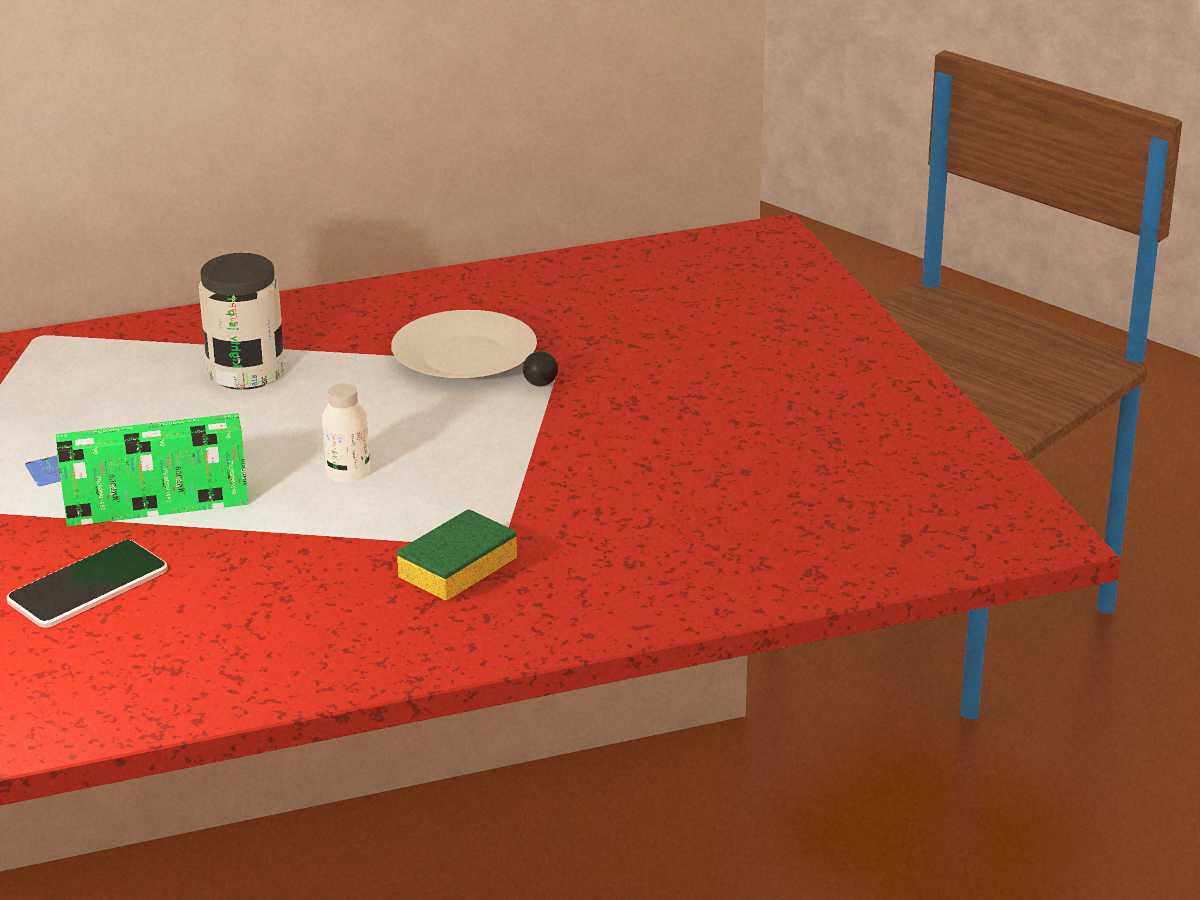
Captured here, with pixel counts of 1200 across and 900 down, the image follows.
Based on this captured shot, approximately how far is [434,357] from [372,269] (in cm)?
38.2

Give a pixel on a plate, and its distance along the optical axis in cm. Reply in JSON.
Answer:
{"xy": [463, 343], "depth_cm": 284.3}

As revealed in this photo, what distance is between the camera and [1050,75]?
469.0 cm

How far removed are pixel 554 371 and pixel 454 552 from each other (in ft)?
1.302

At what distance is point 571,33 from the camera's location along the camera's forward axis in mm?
3088

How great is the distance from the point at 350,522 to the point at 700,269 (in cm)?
69.2

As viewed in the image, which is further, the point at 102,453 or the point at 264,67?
the point at 264,67

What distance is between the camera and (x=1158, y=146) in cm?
354.8

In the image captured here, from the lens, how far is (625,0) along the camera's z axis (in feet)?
10.138

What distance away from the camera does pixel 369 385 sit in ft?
9.078

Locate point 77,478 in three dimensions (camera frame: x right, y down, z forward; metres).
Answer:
(-0.529, 0.029, 2.488)

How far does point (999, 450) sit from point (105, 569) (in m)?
0.947

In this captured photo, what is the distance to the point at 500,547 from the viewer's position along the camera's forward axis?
2.429 meters

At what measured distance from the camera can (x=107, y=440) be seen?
97.85 inches

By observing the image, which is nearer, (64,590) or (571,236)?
(64,590)

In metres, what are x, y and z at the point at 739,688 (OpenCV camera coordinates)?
(0.210, 0.359, 3.699)

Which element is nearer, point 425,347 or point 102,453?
point 102,453

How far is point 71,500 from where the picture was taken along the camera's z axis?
2499mm

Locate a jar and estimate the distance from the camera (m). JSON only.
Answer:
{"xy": [241, 321], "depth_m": 2.711}
